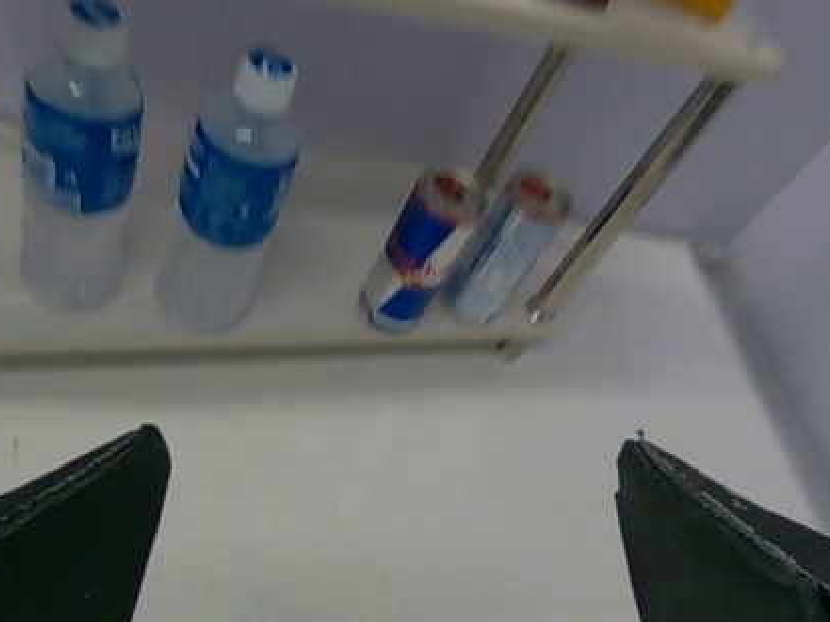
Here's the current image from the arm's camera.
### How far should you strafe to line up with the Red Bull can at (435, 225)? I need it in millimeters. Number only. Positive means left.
-11

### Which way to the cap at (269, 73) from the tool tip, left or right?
left

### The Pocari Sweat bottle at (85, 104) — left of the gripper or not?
yep

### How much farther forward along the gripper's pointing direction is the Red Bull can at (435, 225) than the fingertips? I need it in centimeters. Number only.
33.3

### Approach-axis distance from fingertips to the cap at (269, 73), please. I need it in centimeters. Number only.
30.5

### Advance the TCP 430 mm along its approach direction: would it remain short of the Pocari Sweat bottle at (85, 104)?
nope

